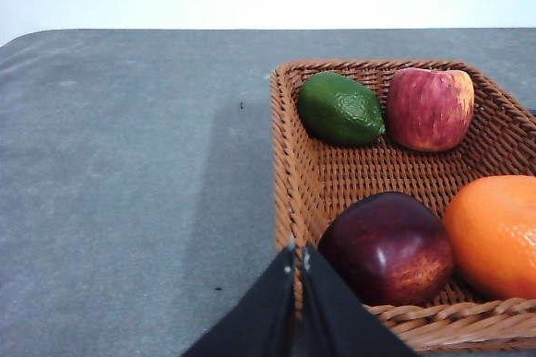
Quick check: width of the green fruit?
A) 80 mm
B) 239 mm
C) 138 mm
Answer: A
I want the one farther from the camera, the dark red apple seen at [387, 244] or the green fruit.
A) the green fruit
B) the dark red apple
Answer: A
